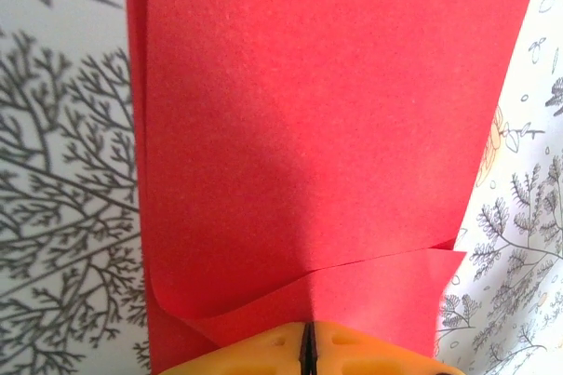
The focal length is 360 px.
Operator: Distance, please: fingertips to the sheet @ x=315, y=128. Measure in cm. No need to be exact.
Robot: 5 cm.
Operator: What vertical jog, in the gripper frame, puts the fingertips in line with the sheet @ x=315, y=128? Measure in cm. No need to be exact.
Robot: Up: 5 cm.
